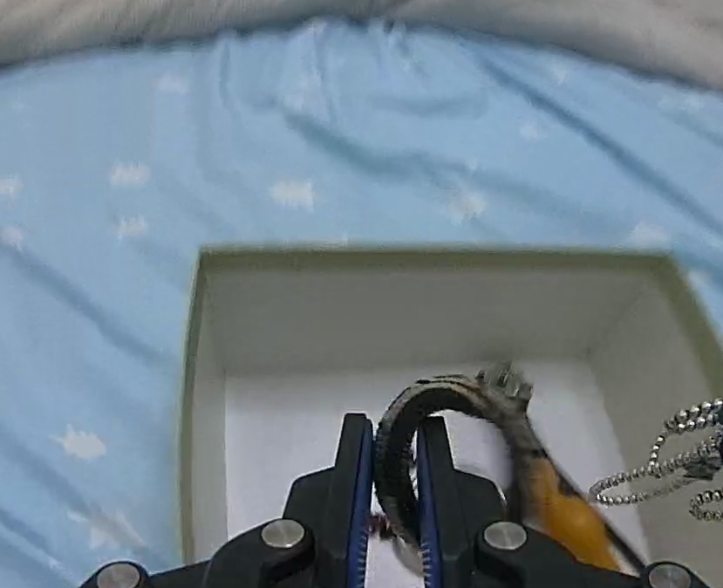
distance from camera to pixel [552, 413]? (in meters) Tell me briefly.
Pixel [552, 413] has a depth from the camera of 0.311 metres.
What is the depth value of pixel [630, 130]? (in meters) Tell me briefly.
The depth of pixel [630, 130] is 0.515 metres.
Does pixel [364, 463] lie farther from the camera than pixel [280, 480]?
No.
Tell me the distance between the camera and pixel [180, 214]. (in meters) Tell me briefly.
Measured from the camera, pixel [180, 214] is 0.370 metres away.
